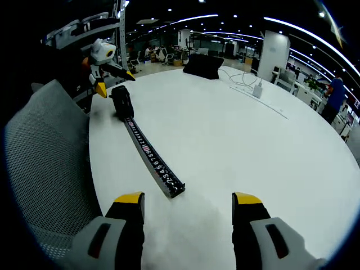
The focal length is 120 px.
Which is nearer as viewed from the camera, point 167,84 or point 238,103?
point 238,103

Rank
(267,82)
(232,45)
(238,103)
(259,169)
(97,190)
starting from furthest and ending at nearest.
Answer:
(232,45)
(267,82)
(238,103)
(259,169)
(97,190)

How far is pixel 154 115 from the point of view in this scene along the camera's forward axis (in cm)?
31.3

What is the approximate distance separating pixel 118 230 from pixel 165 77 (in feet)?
2.203

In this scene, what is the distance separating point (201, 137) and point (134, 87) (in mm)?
432

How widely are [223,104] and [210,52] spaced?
20.655 ft

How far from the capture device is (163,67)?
396.3 cm

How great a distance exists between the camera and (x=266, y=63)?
11.153ft

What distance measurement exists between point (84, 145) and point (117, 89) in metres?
0.175

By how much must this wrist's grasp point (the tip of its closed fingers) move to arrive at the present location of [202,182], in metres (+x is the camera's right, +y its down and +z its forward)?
(0.025, 0.008, 0.054)

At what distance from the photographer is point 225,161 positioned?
208mm

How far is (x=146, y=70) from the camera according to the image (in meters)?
3.817

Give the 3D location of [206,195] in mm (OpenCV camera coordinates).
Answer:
(33, 86, 163)

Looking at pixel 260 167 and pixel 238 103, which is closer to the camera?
pixel 260 167

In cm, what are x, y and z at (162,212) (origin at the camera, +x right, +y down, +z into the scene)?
(-3.2, 10.4, 14.4)

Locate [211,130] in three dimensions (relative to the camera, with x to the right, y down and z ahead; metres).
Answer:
(0.061, -0.019, 0.271)

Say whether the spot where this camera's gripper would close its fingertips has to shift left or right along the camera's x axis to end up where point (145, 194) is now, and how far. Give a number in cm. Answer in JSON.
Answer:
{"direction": "left", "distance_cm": 6.4}

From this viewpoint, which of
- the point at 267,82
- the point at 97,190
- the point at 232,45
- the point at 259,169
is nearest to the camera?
the point at 97,190

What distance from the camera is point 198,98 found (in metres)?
0.388

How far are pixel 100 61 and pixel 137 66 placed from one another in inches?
210.59

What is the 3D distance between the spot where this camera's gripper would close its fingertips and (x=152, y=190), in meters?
0.070

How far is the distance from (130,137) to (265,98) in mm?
561

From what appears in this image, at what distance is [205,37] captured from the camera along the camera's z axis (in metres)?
4.385

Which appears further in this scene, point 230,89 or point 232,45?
point 232,45

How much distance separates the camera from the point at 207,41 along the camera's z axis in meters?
4.524

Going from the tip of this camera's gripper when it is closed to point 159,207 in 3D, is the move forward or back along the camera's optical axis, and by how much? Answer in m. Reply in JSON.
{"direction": "forward", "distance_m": 0.023}

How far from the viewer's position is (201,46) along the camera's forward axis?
470.1cm
